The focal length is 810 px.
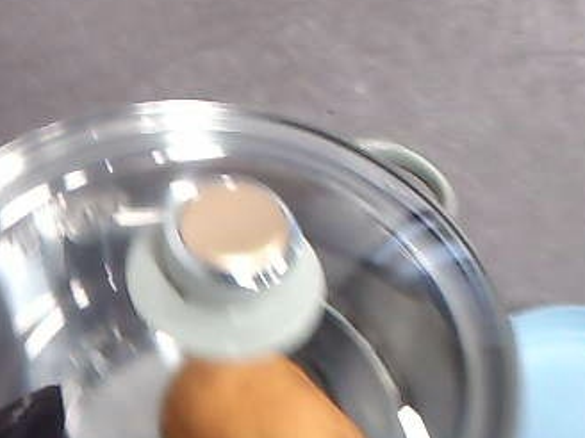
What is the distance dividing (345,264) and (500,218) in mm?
209

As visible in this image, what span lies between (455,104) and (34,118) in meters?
0.321

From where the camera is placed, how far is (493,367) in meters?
0.331

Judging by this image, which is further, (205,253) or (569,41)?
(569,41)

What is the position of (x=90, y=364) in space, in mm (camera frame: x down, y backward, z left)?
(71, -401, 99)

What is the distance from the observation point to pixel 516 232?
56.9 centimetres

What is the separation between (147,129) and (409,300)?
0.148 meters

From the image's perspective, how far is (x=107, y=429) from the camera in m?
0.400

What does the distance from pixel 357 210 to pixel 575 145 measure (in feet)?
1.054

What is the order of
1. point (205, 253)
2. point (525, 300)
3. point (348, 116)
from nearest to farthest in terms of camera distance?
point (205, 253) < point (525, 300) < point (348, 116)

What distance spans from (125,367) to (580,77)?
1.603 feet

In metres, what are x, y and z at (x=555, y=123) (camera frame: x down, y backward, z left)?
(-0.079, -0.658, -0.216)

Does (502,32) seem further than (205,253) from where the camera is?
Yes

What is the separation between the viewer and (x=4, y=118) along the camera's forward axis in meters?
0.568

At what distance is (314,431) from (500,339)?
0.288 ft

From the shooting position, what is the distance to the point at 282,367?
34.5 cm

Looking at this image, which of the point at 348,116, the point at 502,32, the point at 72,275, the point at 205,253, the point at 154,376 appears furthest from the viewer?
the point at 502,32

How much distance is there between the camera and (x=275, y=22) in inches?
27.34

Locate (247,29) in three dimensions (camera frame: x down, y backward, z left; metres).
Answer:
(-0.157, -0.680, 0.037)

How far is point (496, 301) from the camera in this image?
1.145 ft

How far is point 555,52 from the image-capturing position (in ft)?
2.382

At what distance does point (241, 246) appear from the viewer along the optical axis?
277 mm

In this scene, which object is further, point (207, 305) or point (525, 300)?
point (525, 300)
